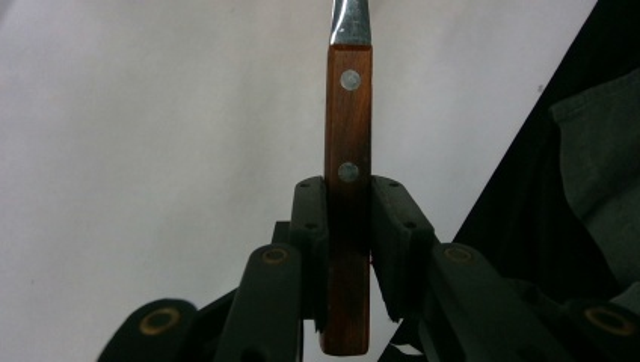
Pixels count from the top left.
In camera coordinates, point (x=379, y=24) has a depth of 15.1 cm.
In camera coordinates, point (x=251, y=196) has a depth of 14.9 cm.
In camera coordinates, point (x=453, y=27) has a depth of 15.5 cm.
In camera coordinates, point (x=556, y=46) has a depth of 16.0 cm.
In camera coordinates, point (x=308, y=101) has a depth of 14.9 cm.
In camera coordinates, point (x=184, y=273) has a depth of 14.7 cm.
